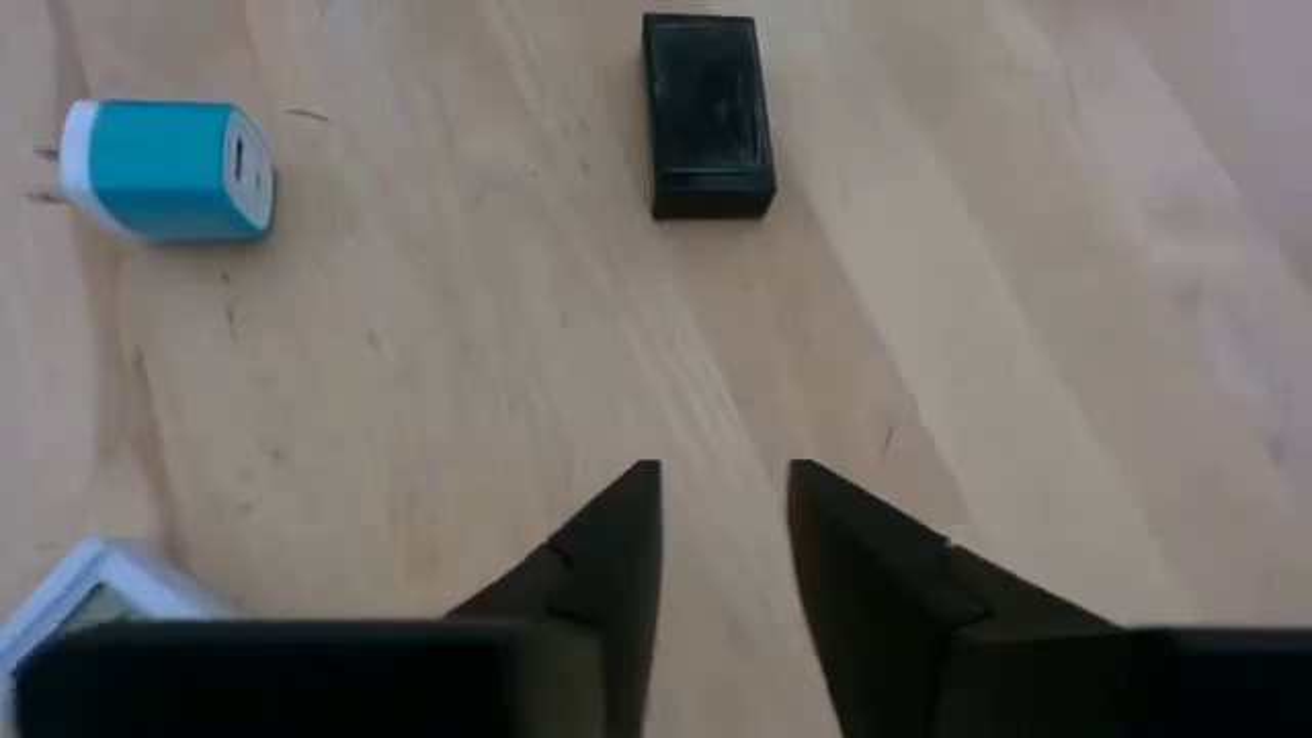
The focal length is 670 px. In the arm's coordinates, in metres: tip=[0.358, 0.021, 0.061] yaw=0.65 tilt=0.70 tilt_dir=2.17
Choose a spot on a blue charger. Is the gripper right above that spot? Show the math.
Blue charger: at (175, 171)
Going straight down, the gripper lands at: (689, 528)
Offset right in the picture ≈ -0.124 m
Offset up in the picture ≈ 0.078 m
Picture right, in the arm's axes = (cos(yaw), sin(yaw)) = (cos(0.65), sin(0.65)) = (0.796, 0.605)
Picture up, in the arm's axes = (-sin(yaw), cos(yaw)) = (-0.605, 0.796)
Move = offset right * picture right + offset up * picture up = -0.124 * (0.796, 0.605) + 0.078 * (-0.605, 0.796) = (-0.146, -0.013) m
Target = tip + move = (0.358, 0.021) + (-0.146, -0.013) = (0.212, 0.008) m
Distance to move = sqrt((-0.146)^2 + (-0.013)^2) = 0.147 m
Lined up (within 0.02 m)? 0.147 >= 0.02, so no
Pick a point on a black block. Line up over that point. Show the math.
Black block: at (706, 138)
Going straight down, the gripper lands at: (689, 528)
Offset right in the picture ≈ 0.004 m
Offset up in the picture ≈ 0.105 m
Picture right, in the arm's axes = (cos(yaw), sin(yaw)) = (cos(0.65), sin(0.65)) = (0.796, 0.605)
Picture up, in the arm's axes = (-sin(yaw), cos(yaw)) = (-0.605, 0.796)
Move = offset right * picture right + offset up * picture up = 0.004 * (0.796, 0.605) + 0.105 * (-0.605, 0.796) = (-0.060, 0.086) m
Target = tip + move = (0.358, 0.021) + (-0.060, 0.086) = (0.298, 0.107) m
Distance to move = sqrt((-0.060)^2 + 0.086^2) = 0.105 m
Lined up before the move (within 0.02 m)? 0.105 >= 0.02, so no
